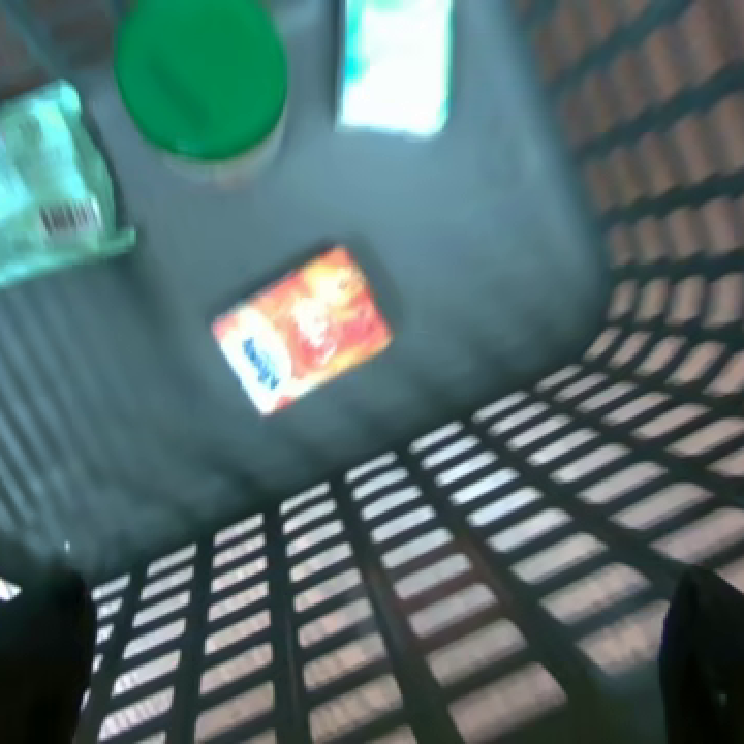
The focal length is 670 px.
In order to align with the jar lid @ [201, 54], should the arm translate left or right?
Left, as far as I can tell.

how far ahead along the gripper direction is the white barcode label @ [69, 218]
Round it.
It's 24 centimeters.

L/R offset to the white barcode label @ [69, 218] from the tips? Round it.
For the white barcode label @ [69, 218]: 12 centimeters to the left.

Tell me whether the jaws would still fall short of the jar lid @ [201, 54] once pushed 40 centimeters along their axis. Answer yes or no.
no

